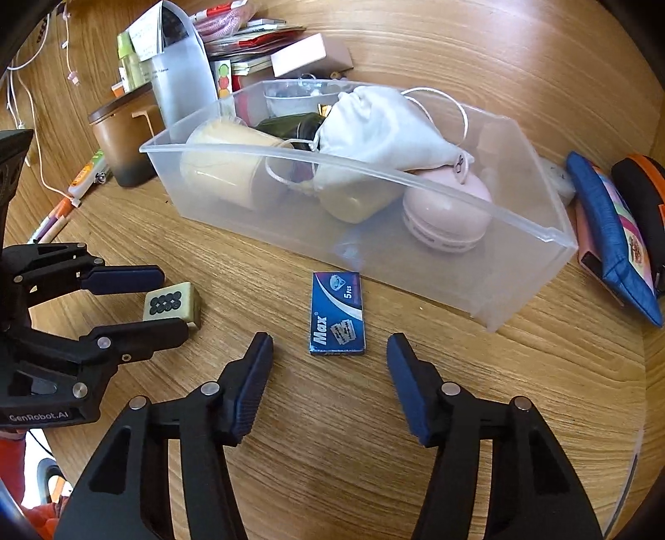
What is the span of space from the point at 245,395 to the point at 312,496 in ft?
0.21

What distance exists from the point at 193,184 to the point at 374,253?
123 mm

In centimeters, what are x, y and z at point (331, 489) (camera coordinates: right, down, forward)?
(0.1, 9.6, 8.6)

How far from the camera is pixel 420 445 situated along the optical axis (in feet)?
0.32

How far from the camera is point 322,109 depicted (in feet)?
0.66

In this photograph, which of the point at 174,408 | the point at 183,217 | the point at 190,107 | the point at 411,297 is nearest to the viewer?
the point at 174,408

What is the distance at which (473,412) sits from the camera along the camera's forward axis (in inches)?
2.40

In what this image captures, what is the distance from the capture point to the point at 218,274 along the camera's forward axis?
0.16 meters

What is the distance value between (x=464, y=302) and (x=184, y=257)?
18.6 cm

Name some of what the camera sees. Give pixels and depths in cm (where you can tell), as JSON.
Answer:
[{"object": "clear bin", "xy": [520, 226]}, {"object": "blue Max razor-blade pack", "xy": [337, 313], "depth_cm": 13.1}]

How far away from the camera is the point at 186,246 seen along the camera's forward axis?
17.2 cm

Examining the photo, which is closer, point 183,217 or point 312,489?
point 312,489

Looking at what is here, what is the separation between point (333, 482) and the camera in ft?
0.29

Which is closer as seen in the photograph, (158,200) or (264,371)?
(264,371)

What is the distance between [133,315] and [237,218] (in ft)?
0.33

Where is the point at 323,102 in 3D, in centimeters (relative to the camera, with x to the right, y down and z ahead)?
(-0.5, -17.5, 21.7)

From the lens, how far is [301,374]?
120 millimetres

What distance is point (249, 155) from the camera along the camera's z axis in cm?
10.4
